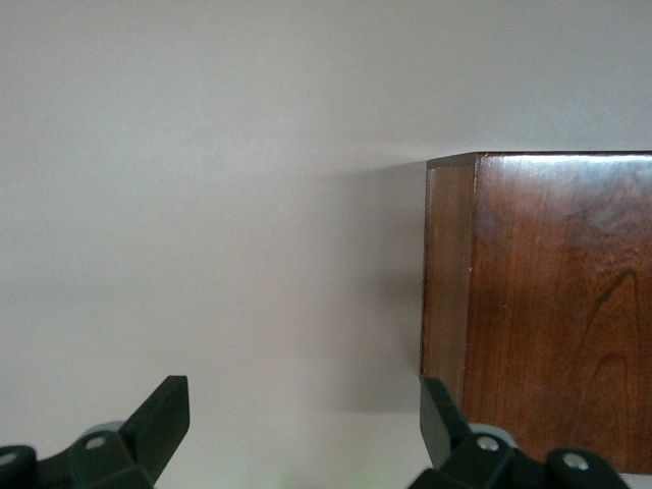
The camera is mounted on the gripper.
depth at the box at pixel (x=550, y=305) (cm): 39
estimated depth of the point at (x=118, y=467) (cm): 10
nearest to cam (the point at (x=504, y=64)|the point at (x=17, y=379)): point at (x=504, y=64)
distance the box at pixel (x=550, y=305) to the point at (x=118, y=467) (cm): 40
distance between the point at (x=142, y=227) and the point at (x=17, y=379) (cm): 35
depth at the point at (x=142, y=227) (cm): 61
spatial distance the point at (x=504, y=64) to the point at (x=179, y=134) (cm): 48
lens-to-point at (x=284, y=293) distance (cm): 62
